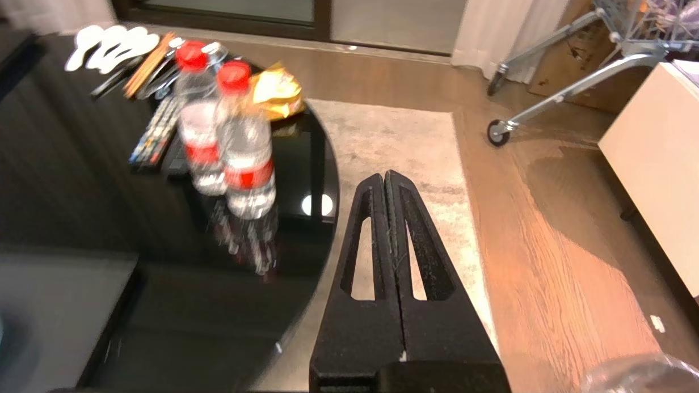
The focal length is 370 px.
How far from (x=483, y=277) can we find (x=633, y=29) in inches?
35.95

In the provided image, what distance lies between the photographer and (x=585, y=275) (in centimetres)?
105.4

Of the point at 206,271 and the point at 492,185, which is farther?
the point at 492,185

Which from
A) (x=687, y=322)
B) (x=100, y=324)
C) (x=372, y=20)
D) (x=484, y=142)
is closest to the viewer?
(x=100, y=324)

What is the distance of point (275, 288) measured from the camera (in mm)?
452

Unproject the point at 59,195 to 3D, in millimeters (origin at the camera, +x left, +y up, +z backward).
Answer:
(417, 2, -529)

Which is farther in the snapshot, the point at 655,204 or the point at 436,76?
the point at 436,76

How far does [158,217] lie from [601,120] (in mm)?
1797

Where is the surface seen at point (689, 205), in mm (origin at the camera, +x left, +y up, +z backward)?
(-908, -24, -951)

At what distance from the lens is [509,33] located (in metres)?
1.622

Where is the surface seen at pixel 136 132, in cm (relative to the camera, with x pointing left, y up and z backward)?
(36.8, 11.1, -63.4)

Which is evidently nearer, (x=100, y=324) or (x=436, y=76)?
(x=100, y=324)

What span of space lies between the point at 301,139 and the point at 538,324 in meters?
0.779

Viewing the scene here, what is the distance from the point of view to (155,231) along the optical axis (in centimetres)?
49.8

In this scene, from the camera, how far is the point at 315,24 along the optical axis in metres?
1.777

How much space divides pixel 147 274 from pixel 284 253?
16.9cm

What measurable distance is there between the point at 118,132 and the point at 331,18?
1.405m

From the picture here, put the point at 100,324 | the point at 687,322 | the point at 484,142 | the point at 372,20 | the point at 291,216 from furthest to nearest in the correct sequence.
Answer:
the point at 372,20 > the point at 484,142 > the point at 687,322 > the point at 291,216 > the point at 100,324

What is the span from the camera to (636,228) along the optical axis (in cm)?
119.5

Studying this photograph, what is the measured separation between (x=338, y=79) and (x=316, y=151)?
1.118 meters

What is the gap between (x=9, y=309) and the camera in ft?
1.334

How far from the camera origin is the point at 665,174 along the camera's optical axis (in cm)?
102.1

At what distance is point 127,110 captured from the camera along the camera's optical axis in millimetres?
674
